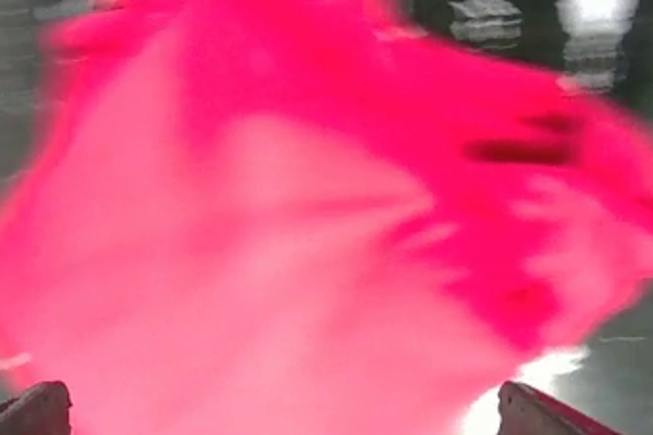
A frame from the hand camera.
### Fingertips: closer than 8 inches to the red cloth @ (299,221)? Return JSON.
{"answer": true}

